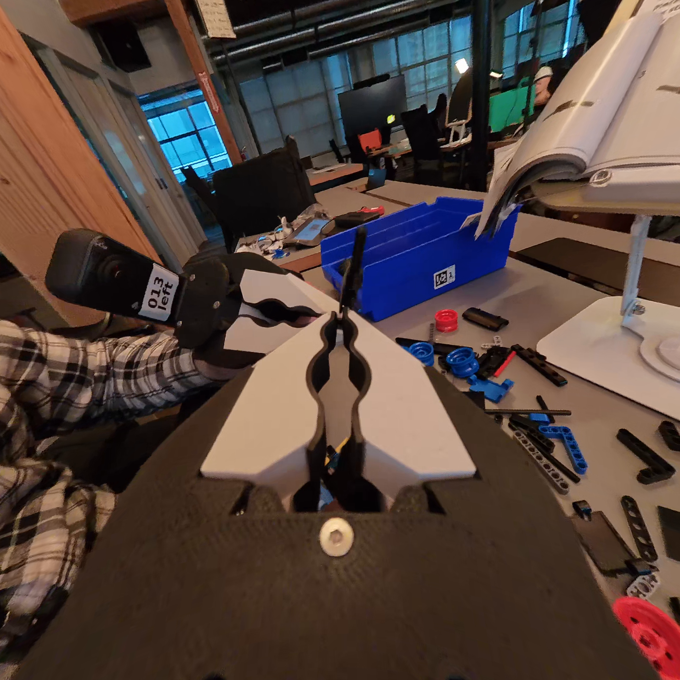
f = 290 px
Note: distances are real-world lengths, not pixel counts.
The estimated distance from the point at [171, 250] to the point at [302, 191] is 3910 millimeters.
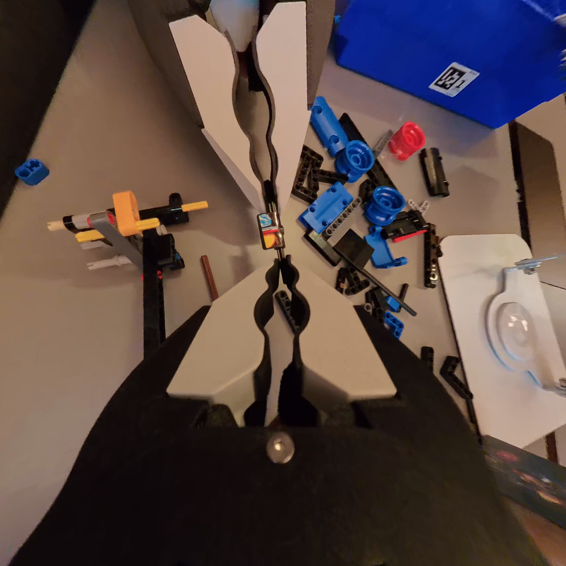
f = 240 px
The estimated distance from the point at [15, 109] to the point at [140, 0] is 107 millimeters.
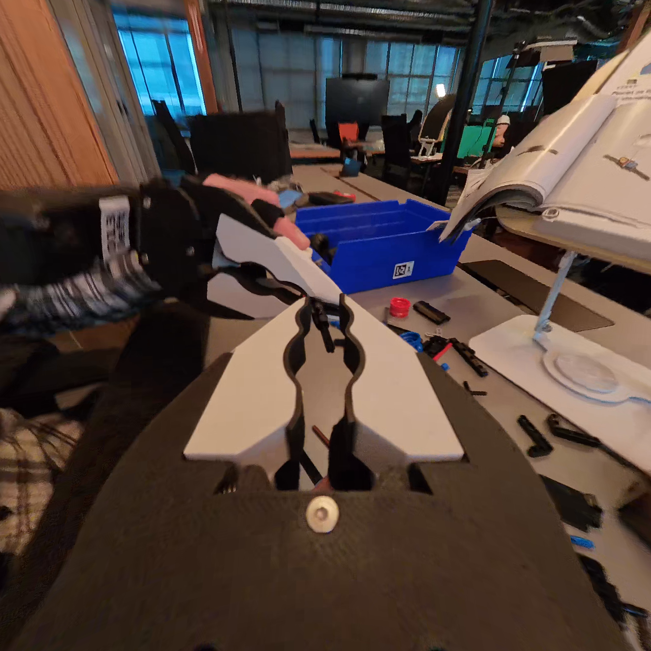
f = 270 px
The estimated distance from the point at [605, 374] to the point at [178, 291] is 469 millimeters.
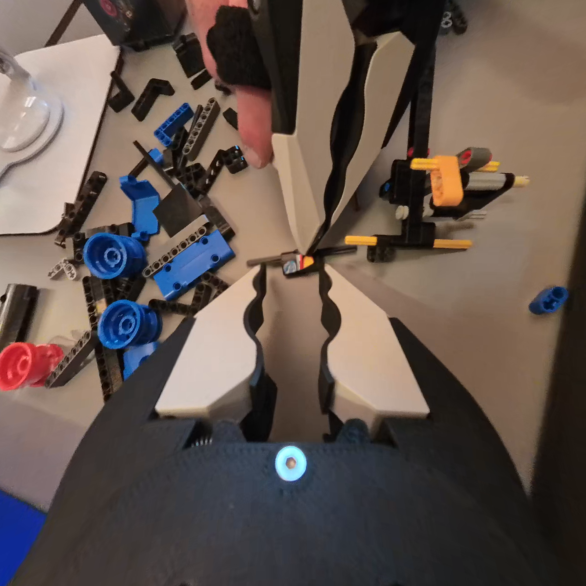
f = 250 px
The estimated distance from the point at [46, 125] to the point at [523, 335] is 413 millimeters.
